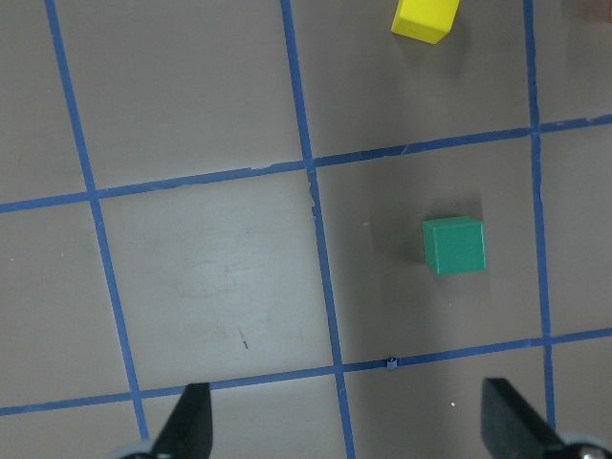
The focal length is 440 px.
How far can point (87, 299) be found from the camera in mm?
502

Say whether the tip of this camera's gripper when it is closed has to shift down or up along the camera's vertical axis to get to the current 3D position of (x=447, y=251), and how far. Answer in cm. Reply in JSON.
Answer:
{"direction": "up", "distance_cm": 3.8}

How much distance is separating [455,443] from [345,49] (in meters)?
0.467

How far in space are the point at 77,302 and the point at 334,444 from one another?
34.1cm

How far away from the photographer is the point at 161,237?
1.607 ft

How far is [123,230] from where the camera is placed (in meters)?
0.489

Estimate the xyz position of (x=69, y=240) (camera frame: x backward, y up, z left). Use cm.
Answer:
(-49.1, -1.0, 26.5)

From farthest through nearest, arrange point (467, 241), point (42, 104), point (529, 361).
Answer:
1. point (529, 361)
2. point (42, 104)
3. point (467, 241)

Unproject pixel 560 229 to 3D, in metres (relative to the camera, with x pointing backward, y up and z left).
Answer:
(-0.485, 0.003, -0.276)

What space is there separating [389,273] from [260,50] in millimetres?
275

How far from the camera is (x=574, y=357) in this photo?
0.509m

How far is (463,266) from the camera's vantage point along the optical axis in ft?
1.445

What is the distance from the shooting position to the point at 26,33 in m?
0.456

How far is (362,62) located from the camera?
45.9cm

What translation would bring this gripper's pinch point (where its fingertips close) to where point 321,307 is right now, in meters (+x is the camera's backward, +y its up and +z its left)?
(-0.341, -0.029, -0.003)

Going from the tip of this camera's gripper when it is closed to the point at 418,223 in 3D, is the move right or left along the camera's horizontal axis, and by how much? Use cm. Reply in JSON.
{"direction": "right", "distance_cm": 10.8}

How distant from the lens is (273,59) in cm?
45.9

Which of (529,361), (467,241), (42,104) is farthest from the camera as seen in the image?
(529,361)

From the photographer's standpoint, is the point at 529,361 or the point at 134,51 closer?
the point at 134,51

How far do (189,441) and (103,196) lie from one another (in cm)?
42.0

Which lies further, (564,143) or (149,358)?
(149,358)

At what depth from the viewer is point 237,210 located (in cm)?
48.4

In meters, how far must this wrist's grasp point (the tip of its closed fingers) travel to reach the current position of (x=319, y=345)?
0.356

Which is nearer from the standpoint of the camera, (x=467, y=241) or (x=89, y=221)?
(x=467, y=241)

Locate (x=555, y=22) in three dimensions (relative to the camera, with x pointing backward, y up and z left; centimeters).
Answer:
(-45.1, 21.3, -25.2)

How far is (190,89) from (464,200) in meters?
0.314

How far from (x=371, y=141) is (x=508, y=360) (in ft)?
0.971
